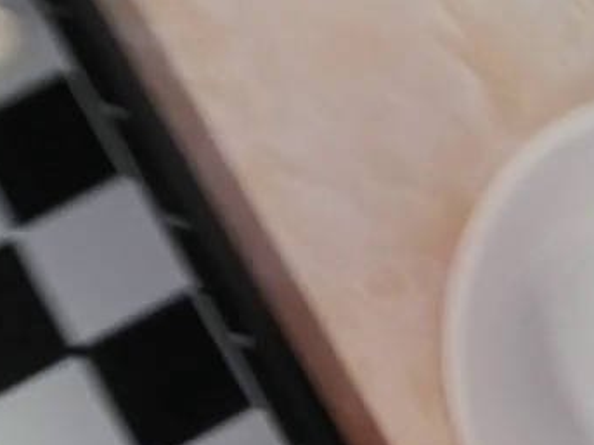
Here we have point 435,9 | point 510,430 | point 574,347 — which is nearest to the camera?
point 510,430

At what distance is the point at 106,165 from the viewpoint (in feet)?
0.70

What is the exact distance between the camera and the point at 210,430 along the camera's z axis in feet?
0.68

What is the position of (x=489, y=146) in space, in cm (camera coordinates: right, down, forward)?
(5.4, -2.2, 24.8)

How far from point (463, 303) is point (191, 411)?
71 millimetres

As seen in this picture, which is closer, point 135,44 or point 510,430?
point 510,430

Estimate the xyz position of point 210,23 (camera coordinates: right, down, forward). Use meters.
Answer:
(-0.024, -0.055, 0.242)

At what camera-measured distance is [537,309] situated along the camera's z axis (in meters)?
0.23

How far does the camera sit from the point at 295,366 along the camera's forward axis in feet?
0.70

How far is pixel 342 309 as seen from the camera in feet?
0.77

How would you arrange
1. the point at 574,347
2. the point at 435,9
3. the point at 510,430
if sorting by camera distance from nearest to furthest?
1. the point at 510,430
2. the point at 574,347
3. the point at 435,9

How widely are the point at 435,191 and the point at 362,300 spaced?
0.04m

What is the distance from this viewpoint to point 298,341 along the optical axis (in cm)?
23.0

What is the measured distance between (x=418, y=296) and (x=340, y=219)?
0.03 meters

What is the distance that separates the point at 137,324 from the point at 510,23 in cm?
13.9

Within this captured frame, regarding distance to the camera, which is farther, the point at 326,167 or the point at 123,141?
the point at 326,167

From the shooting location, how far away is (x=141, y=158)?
21.6 centimetres

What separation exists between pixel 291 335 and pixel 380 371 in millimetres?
26

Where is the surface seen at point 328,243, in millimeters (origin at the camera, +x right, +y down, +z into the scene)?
(8, 6, 236)

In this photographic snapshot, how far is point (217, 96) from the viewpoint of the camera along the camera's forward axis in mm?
239

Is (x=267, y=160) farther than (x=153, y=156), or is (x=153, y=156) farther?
(x=267, y=160)

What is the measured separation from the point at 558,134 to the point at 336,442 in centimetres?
9.0

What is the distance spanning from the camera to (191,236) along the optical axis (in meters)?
0.21
